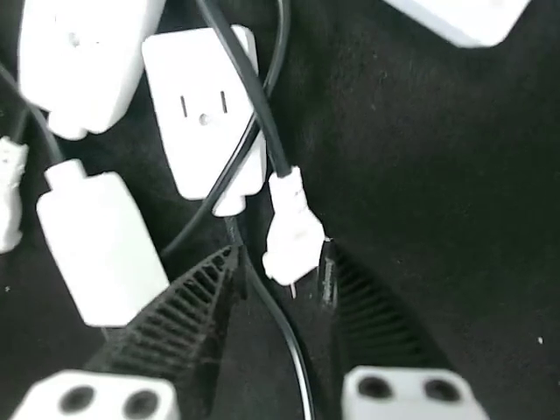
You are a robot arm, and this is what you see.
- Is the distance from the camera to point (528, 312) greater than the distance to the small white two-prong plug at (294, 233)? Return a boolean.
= True
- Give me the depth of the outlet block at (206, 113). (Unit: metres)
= 0.115
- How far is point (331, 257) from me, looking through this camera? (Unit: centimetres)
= 12.0
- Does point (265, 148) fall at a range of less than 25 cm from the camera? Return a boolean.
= True
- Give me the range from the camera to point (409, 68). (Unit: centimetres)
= 12.5
